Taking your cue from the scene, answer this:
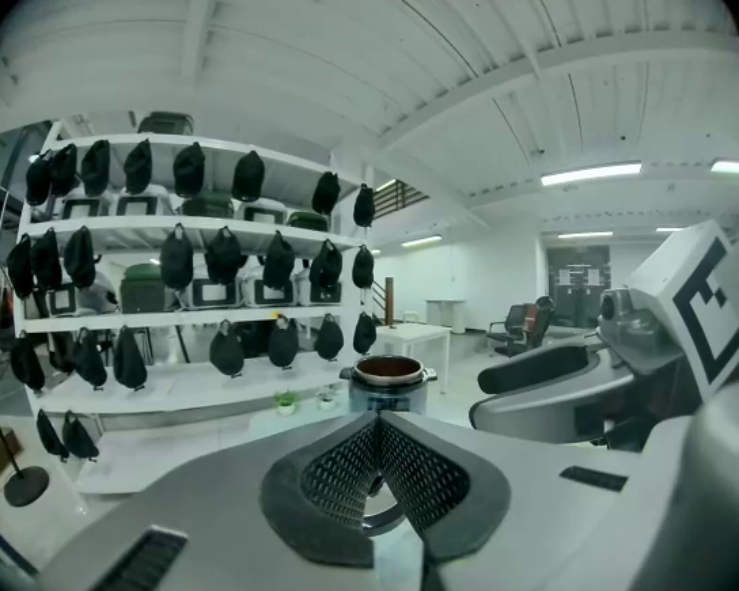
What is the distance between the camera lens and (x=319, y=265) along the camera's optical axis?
1062 mm

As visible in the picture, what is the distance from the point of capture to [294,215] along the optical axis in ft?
4.333

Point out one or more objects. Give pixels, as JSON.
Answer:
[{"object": "pot", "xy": [385, 377]}]

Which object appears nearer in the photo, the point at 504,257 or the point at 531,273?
the point at 531,273

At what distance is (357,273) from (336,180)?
0.561m

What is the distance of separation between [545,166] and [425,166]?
165.5cm

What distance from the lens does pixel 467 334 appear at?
4114mm

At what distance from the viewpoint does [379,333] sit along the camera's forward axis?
6.042ft

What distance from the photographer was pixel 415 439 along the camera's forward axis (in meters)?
0.069

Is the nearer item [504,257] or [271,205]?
[271,205]

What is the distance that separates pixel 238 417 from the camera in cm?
126.9

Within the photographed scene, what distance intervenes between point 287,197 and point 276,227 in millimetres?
681

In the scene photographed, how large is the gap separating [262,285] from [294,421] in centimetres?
77.0

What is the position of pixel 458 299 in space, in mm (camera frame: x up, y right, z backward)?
(-78, 2023, -4443)

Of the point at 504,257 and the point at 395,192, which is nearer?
the point at 504,257

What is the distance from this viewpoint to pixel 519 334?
2913mm

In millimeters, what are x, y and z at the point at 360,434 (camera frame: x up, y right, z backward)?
(-64, -4, -83)

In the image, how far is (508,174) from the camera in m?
2.432
